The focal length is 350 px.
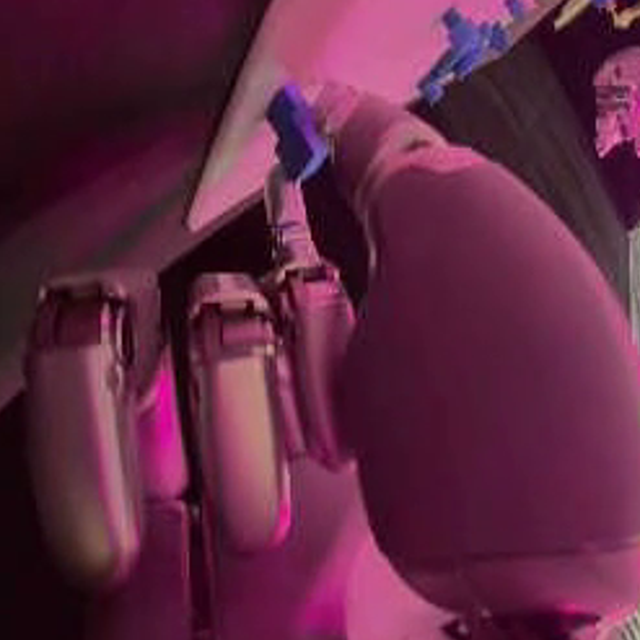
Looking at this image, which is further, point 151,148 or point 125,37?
point 151,148

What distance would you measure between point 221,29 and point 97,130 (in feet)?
0.132

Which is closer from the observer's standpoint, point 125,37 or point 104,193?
point 125,37

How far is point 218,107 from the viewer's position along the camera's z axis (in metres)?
0.112

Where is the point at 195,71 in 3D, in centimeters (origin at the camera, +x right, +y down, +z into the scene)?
(-3.8, -5.5, 8.7)

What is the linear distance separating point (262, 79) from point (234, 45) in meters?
0.017

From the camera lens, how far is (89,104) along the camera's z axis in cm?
7.0

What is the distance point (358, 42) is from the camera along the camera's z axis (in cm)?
9.1

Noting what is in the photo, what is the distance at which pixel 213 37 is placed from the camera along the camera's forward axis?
0.080 meters

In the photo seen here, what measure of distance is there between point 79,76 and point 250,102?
0.062m

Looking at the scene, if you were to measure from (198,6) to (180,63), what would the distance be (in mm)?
17

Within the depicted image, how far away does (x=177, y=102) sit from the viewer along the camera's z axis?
0.094 meters

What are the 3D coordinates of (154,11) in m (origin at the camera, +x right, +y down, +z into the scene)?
(-0.039, -0.051, 0.060)

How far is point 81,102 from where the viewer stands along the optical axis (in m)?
0.067

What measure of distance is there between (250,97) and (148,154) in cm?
3.8

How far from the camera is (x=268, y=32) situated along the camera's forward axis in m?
0.085

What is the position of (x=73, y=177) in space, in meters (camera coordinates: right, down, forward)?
(-0.074, -0.030, 0.087)

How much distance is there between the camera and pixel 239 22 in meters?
0.080

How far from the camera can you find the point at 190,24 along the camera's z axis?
0.070 meters

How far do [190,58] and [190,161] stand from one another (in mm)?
53
